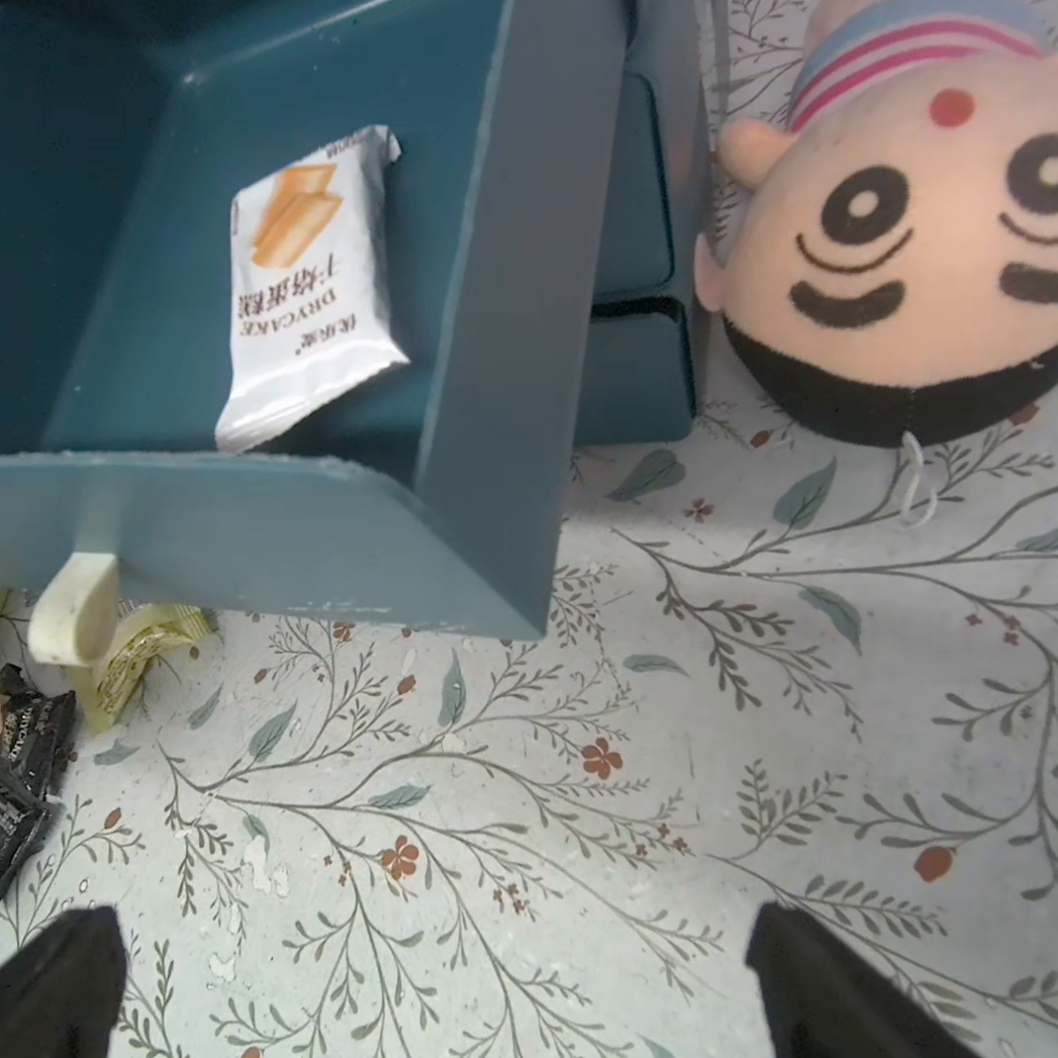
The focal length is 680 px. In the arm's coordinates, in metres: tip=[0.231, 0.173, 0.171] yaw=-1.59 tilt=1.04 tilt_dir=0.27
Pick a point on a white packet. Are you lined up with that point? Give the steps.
White packet: pixel (304, 230)
Spot straight below the gripper: (650, 971)
Error right in the picture ≈ -0.035 m
Error up in the picture ≈ 0.154 m
Picture right, in the arm's axes = (cos(yaw), sin(yaw)) = (cos(-1.59), sin(-1.59)) = (-0.019, -1.000)
Picture up, in the arm's axes = (-sin(yaw), cos(yaw)) = (1.000, -0.019)
Move = error right × picture right + error up × picture up = -0.035 × (-0.019, -1.000) + 0.154 × (1.000, -0.019) = (0.155, 0.032) m
Goal = tip + move = (0.231, 0.173) + (0.155, 0.032) = (0.386, 0.205) m
Distance to move = √(0.155² + 0.032²) = 0.158 m
Lined up (within 0.02 m)? 0.158 ≥ 0.02, so no
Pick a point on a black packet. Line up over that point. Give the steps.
Black packet: pixel (21, 732)
Spot straight below the gripper: (650, 971)
Error right in the picture ≈ -0.317 m
Error up in the picture ≈ 0.104 m
Picture right, in the arm's axes = (cos(yaw), sin(yaw)) = (cos(-1.59), sin(-1.59)) = (-0.019, -1.000)
Picture up, in the arm's axes = (-sin(yaw), cos(yaw)) = (1.000, -0.019)
Move = error right × picture right + error up × picture up = -0.317 × (-0.019, -1.000) + 0.104 × (1.000, -0.019) = (0.110, 0.315) m
Goal = tip + move = (0.231, 0.173) + (0.110, 0.315) = (0.341, 0.488) m
Distance to move = √(0.110² + 0.315²) = 0.334 m
Lined up before the move (within 0.02 m)? 0.334 ≥ 0.02, so no
